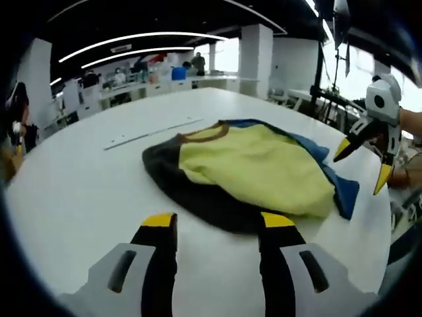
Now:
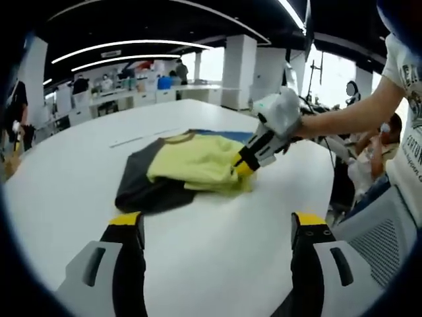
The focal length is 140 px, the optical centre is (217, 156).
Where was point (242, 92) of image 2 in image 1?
[261, 82]
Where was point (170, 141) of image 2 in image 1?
[196, 139]
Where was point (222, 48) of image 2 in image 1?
[237, 39]
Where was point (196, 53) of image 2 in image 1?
[210, 45]
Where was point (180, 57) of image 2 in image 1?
[194, 49]
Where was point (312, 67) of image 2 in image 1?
[337, 57]
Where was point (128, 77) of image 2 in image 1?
[141, 71]
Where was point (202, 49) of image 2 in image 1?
[216, 40]
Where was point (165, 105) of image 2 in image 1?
[183, 93]
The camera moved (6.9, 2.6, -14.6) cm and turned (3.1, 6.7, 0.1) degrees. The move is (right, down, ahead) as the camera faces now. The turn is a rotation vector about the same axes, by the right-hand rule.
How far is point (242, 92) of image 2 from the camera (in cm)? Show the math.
In image 1: (261, 82)
Lens distortion: too large to triangulate
Depth ≈ 376.0 cm
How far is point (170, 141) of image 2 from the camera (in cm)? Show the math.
In image 1: (196, 139)
Lens distortion: small
With the camera's turn undone = (196, 139) rotated by (-3.1, -6.7, -0.1) degrees = (179, 146)
Parallax in x = 179 − 170 = 9 px, too small to triangulate
Depth ≈ 43.3 cm
